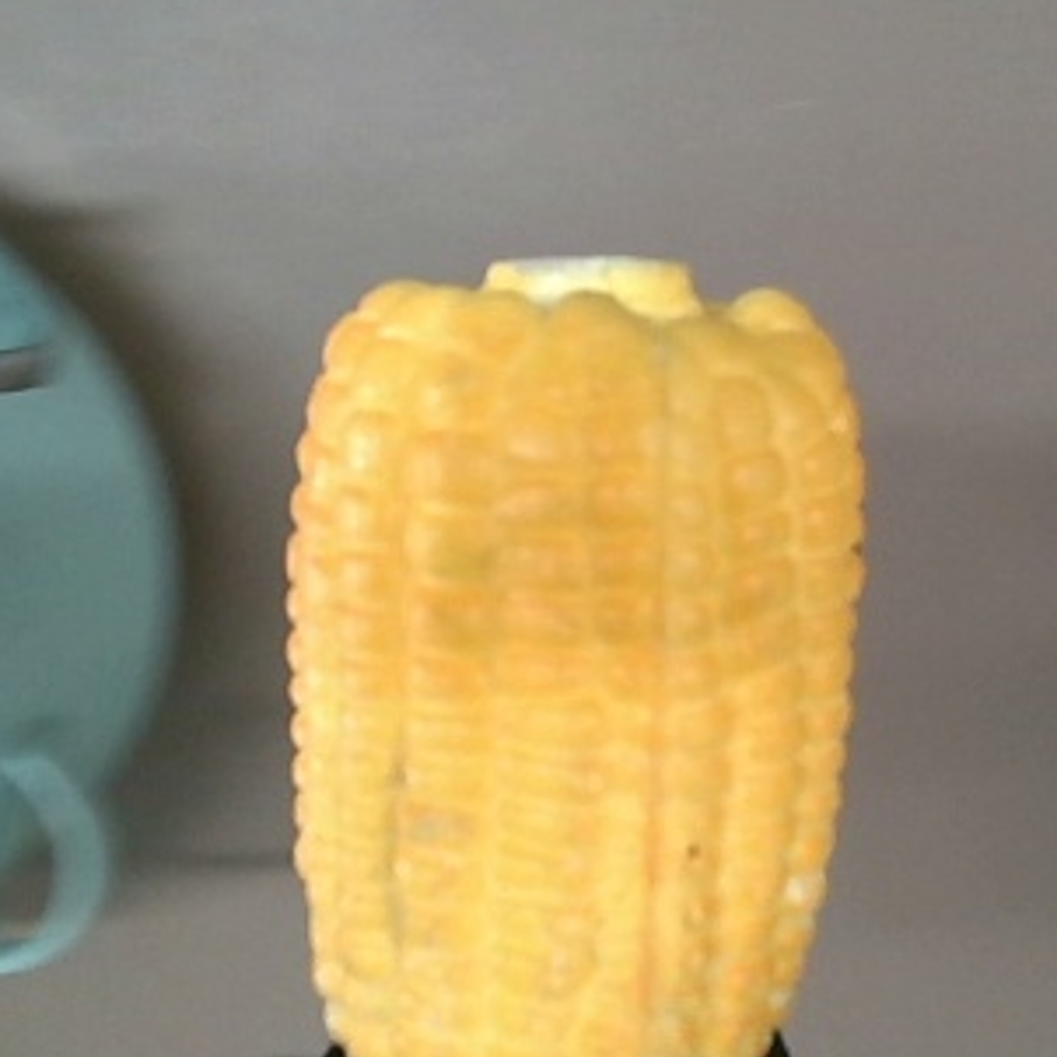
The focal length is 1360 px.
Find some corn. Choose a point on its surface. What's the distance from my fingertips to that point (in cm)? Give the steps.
Where the fingertips would meet: pixel (584, 1013), depth ≈ 16.4 cm
Corn: pixel (575, 505), depth ≈ 10.6 cm
Ahead = object depth - fingertip depth = 10.6 - 16.4 = -5.8 cm
Right of the fingertips ≈ 0.3 cm
Down from the fingertips ≈ -6.1 cm
Distance = √(ahead² + right² + down²) = √((-5.8)² + 0.3² + (-6.1)²) = 8.4 cm
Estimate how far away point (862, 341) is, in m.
0.439
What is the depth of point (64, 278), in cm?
45.3
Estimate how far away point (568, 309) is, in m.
0.113
